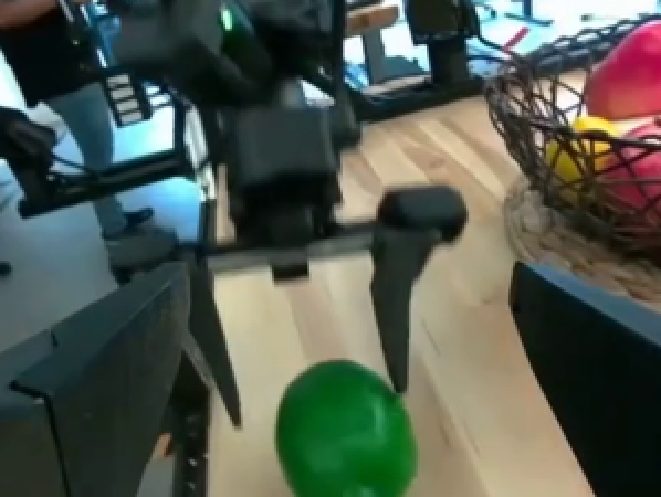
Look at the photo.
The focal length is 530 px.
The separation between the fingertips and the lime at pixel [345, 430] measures 14.4 centimetres.
